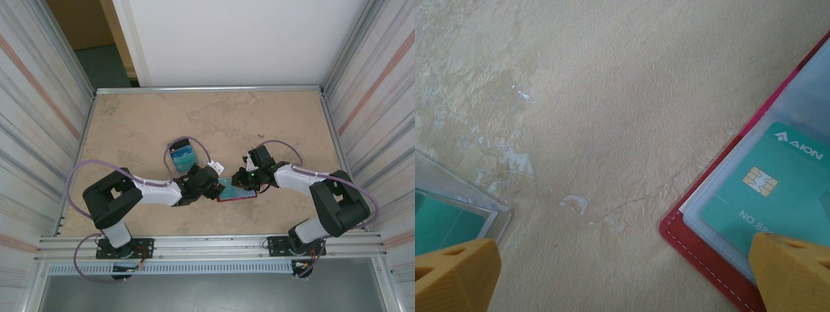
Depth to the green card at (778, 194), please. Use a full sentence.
From the lens, the green card at (778, 194) is about 10.0 cm away.
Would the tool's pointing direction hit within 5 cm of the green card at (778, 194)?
no
